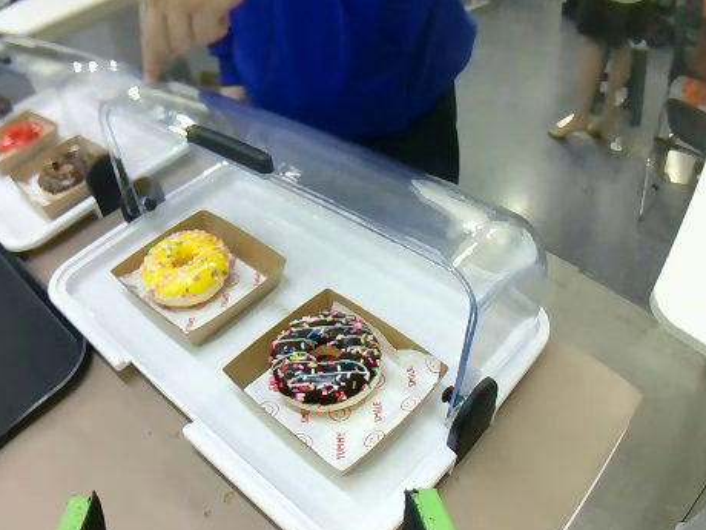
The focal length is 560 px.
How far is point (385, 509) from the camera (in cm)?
38.0
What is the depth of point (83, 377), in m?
0.52
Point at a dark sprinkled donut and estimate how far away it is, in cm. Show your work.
Location: (324, 360)
Edges: (275, 377), (378, 343)
Apparent size = sqrt((378 - 275)**2 + (377 - 343)**2) = 108 px
True size ~ 9.1 cm
Distance from the camera = focal length * true size / apparent size = 560 * 9.1 / 108 = 47.2 cm
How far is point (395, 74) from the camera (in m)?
0.70
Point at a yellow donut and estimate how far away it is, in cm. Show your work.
Location: (188, 268)
Edges: (151, 292), (222, 244)
Apparent size = sqrt((222 - 151)**2 + (292 - 244)**2) = 86 px
True size ~ 8.7 cm
Distance from the camera = focal length * true size / apparent size = 560 * 8.7 / 86 = 56.7 cm
